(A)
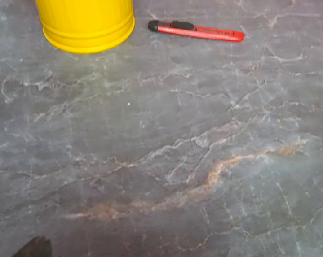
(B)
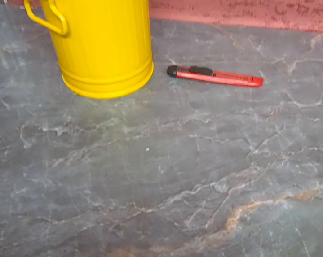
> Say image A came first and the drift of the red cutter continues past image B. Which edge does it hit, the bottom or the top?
the bottom
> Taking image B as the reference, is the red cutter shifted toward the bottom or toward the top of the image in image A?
toward the top
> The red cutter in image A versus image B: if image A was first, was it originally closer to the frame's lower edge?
no
